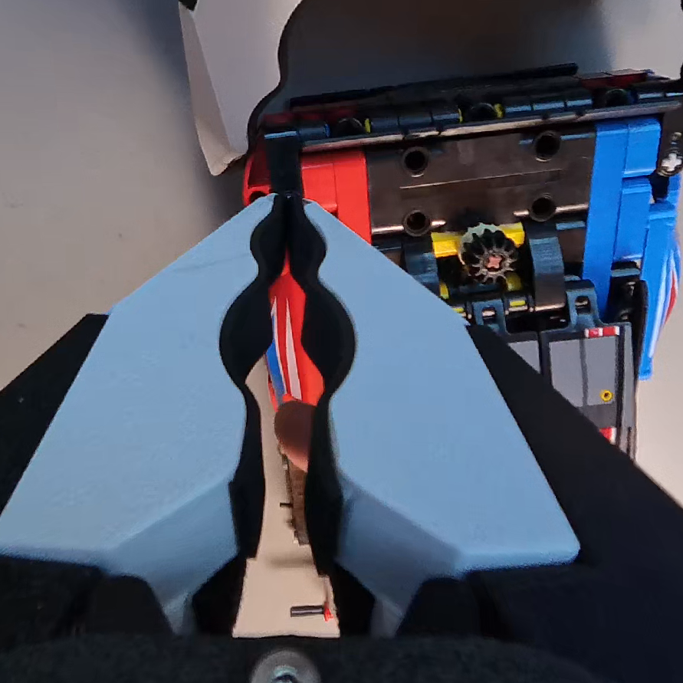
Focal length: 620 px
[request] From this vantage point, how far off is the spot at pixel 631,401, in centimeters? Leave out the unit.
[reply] 17.6
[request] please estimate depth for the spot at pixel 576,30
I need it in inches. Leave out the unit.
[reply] 7.1
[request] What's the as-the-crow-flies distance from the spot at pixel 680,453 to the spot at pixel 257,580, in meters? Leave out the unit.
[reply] 0.188
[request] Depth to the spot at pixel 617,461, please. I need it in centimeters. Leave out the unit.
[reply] 7.9
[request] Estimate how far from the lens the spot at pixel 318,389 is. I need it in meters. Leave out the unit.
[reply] 0.174
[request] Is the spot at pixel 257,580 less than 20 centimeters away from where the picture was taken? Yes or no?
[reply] No
